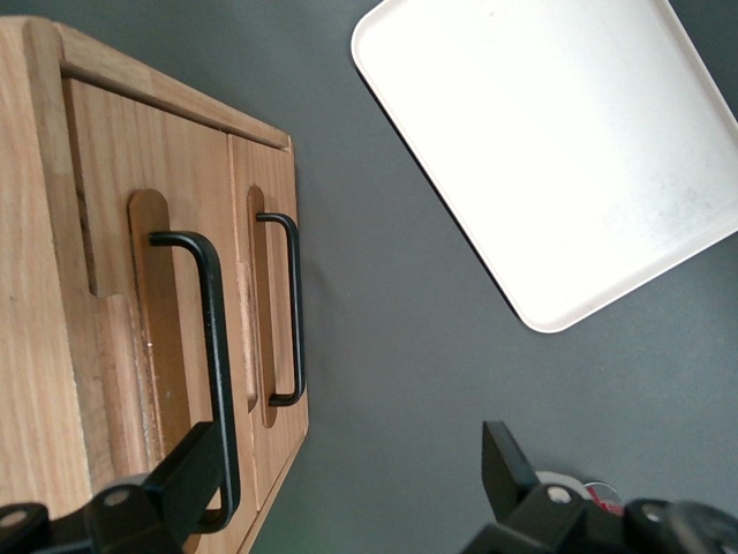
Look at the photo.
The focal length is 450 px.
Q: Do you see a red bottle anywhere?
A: no
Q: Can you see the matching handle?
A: yes
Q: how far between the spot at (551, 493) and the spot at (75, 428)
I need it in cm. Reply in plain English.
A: Somewhere around 18.5cm.
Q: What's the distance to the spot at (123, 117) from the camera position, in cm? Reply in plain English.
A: That's 21.2cm.
